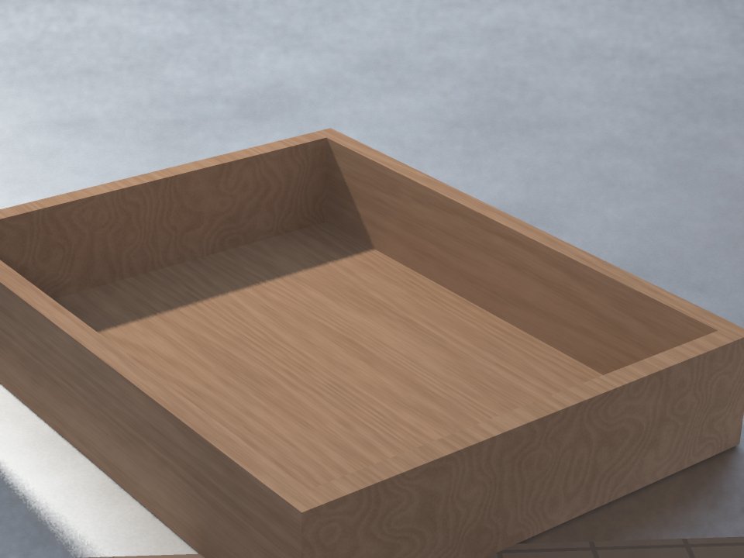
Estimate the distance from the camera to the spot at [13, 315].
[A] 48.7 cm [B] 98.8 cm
A
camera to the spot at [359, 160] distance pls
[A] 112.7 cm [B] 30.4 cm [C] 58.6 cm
C
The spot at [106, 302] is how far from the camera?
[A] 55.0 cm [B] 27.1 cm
A
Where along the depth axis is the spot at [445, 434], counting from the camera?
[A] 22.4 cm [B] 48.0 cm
B
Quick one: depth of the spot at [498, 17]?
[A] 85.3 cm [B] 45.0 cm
A
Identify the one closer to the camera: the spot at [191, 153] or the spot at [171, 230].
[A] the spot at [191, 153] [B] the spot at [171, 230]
B
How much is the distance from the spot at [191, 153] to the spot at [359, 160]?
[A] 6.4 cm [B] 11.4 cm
B
